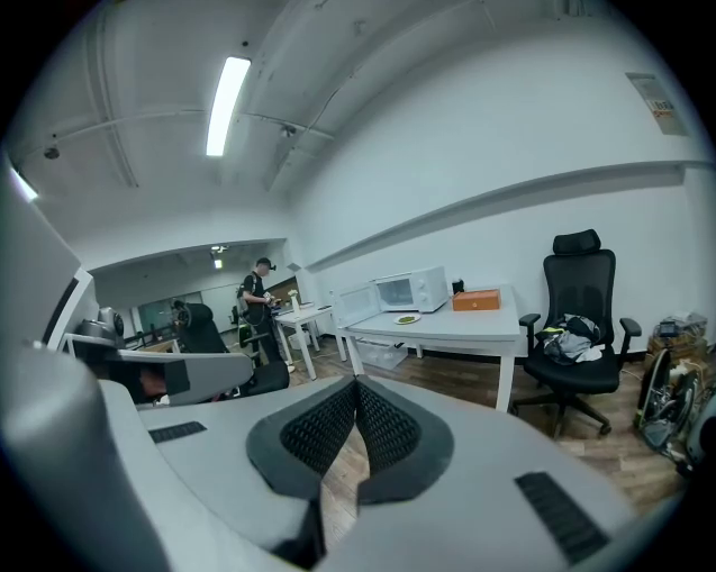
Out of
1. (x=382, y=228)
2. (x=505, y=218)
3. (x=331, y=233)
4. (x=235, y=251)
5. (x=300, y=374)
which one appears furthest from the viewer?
(x=235, y=251)

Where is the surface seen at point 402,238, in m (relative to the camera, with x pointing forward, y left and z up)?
(1.797, -0.493, 0.519)

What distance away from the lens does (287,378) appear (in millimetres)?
1174

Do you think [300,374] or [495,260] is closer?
[495,260]

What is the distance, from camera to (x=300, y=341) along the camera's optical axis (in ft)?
6.015

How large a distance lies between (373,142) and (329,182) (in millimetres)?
876

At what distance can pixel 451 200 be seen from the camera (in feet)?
4.048

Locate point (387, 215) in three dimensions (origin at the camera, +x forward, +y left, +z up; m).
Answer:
(1.713, -0.309, 0.752)

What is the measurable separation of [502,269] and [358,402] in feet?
5.281

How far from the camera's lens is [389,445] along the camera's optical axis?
0.224 feet

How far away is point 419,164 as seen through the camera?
4.381 ft

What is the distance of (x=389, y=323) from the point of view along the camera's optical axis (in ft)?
3.216

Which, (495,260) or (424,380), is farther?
(424,380)

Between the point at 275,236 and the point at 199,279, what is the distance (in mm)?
3744

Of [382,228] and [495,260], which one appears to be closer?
[495,260]

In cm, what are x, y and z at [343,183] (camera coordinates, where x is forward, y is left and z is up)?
(205.9, 19.4, 136.0)

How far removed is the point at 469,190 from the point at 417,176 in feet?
1.637

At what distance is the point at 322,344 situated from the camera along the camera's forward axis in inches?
120.68

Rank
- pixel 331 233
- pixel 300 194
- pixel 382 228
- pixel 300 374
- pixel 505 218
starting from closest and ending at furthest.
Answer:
1. pixel 505 218
2. pixel 382 228
3. pixel 300 374
4. pixel 331 233
5. pixel 300 194

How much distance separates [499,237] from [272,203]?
357.8 centimetres

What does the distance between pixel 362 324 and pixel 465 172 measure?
4.717 feet

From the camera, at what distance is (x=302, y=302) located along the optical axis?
3.479 metres

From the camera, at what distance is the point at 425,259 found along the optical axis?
65.22 inches
